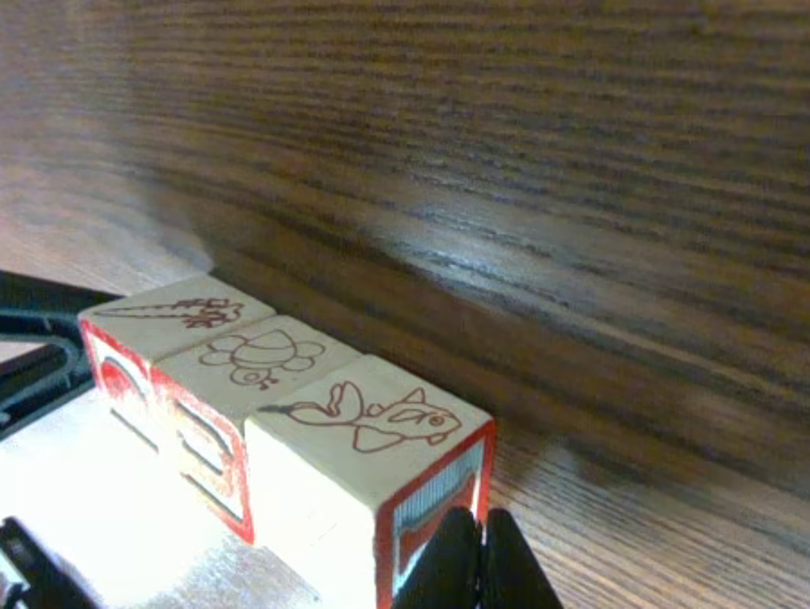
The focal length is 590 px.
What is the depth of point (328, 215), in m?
0.112
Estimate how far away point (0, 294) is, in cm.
12.4
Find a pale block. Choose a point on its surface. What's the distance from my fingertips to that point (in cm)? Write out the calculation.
Where the fingertips would meet: at (474, 536), depth ≈ 9.5 cm
Pale block: at (369, 447), depth ≈ 9.1 cm
Forward = object depth − fingertip depth = 9.1 − 9.5 = -0.4 cm
Right of the fingertips ≈ -1.6 cm
Down from the fingertips ≈ -1.5 cm
Straight-line distance = √(forward² + right² + down²) = √((-0.4)² + (-1.6)² + (-1.5)²) = 2.2 cm
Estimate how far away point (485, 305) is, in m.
0.096
